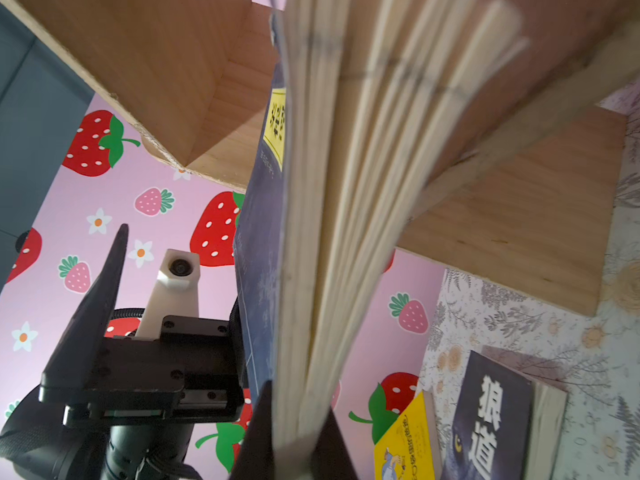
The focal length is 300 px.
Length of the straight line joining point column 122, row 395 and point column 94, row 36, in m? A rough figure will do.
0.19m
Pick the farther one: point column 585, row 334 or point column 94, row 36.
point column 585, row 334
which is deeper point column 417, row 305 or point column 508, row 450
point column 417, row 305
Has point column 603, row 282 got more than 0.6m of space between it and the camera? Answer yes or no.
no
Tell me the distance from the viewpoint to point column 122, row 395. Report lengths in m. A rough figure will do.
0.16m
Could you tell me how far apart point column 317, row 404 and point column 603, row 282 really are, in m? A rough figure will do.
0.35m
